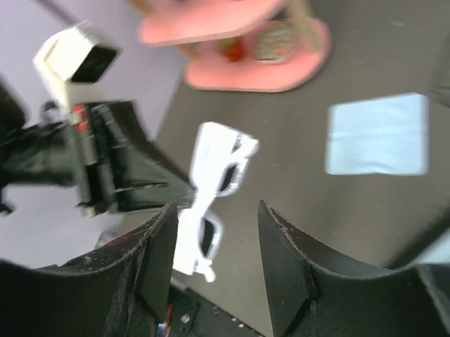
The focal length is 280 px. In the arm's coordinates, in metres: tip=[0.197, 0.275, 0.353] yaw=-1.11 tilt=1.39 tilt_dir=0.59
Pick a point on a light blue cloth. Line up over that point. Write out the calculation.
Light blue cloth: pixel (377, 136)
Going straight down, the gripper lands at: (354, 273)
Error right in the picture ≈ 0.079 m
Error up in the picture ≈ 0.205 m
Picture right, in the arm's axes = (cos(yaw), sin(yaw)) = (cos(-1.11), sin(-1.11)) = (0.445, -0.896)
Picture up, in the arm's axes = (-sin(yaw), cos(yaw)) = (0.896, 0.445)
Move = error right × picture right + error up × picture up = 0.079 × (0.445, -0.896) + 0.205 × (0.896, 0.445) = (0.219, 0.020) m
New position = tip + move = (0.197, 0.275) + (0.219, 0.020) = (0.416, 0.295) m
Distance to move = √(0.219² + 0.020²) = 0.220 m
Lined up already (within 0.02 m)? 0.220 ≥ 0.02, so no
